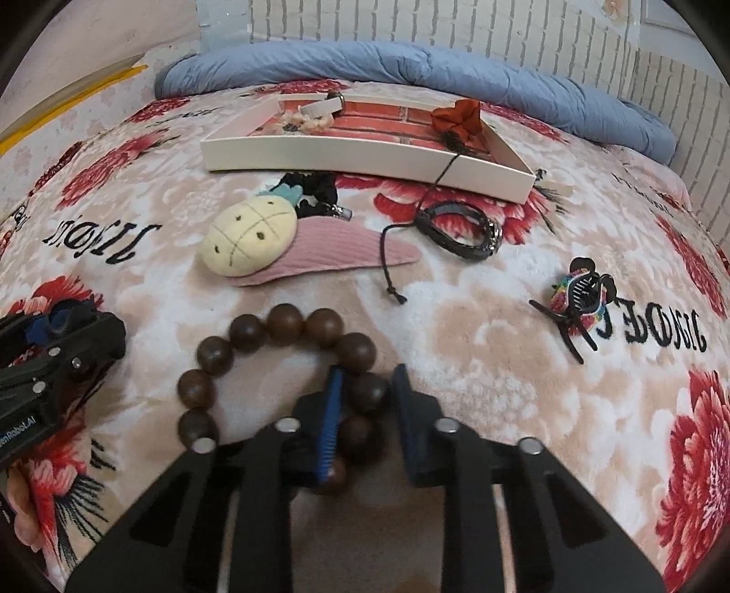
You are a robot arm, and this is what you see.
- Depth to the pineapple plush clip at 248,232, please. (in inches) A rough figure will do. Format: JSON
- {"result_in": 5}
- how far behind point 544,302, depth-wise, is point 559,102? (in inches) A rough figure will do. Format: JSON
- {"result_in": 15}
- Report the depth value at the blue rolled quilt at 410,68. (in inches) A rough figure will do. Format: JSON
- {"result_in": 23}
